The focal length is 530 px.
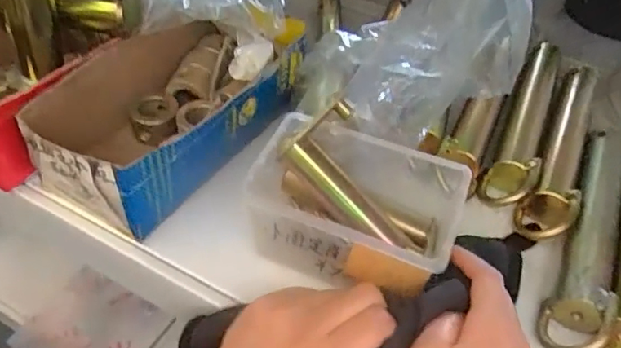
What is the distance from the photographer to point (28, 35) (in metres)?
0.393

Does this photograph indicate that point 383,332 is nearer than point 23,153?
Yes

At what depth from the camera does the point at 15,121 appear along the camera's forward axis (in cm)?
35.5

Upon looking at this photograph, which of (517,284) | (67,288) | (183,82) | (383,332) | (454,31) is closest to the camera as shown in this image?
(383,332)

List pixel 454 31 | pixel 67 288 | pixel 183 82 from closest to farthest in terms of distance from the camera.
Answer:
pixel 454 31
pixel 183 82
pixel 67 288

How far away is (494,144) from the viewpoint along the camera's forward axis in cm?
45.1

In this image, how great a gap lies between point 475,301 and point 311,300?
90mm

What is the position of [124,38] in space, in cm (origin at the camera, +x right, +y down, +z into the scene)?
(-14.4, -10.4, 41.8)

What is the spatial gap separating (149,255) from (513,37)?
0.299 m

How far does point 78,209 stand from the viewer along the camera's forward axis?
376 millimetres

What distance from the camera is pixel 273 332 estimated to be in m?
0.294

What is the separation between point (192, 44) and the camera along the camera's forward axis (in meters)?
0.467

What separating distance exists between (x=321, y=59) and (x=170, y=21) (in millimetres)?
122

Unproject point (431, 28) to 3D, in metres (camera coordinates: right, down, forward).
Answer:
(0.087, -0.105, 0.390)

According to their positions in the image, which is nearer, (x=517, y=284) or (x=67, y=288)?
(x=517, y=284)

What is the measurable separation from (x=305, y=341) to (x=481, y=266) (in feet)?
0.359

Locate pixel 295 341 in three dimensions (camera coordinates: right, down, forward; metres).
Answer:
(-0.008, 0.091, 0.284)

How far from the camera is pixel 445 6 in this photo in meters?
0.384

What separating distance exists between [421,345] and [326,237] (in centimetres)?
8.0

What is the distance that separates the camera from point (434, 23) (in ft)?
1.275

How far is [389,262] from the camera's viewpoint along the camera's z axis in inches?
11.88

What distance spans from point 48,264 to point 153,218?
17.90 inches

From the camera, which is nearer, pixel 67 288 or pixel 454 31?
pixel 454 31
